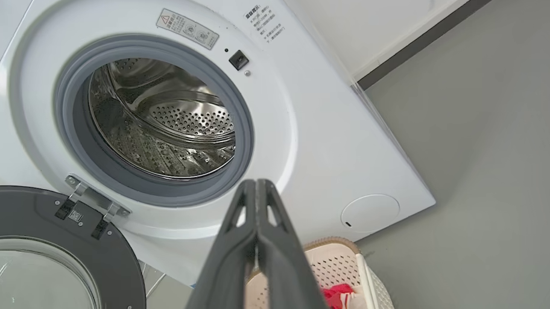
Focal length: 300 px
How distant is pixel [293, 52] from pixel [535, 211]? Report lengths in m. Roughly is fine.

0.48 m

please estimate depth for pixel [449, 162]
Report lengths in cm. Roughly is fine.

69 cm

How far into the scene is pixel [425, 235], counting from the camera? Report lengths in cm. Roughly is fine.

61 cm

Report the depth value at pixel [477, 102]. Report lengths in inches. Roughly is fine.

29 in

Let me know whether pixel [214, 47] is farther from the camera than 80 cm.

No

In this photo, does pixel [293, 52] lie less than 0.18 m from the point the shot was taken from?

No

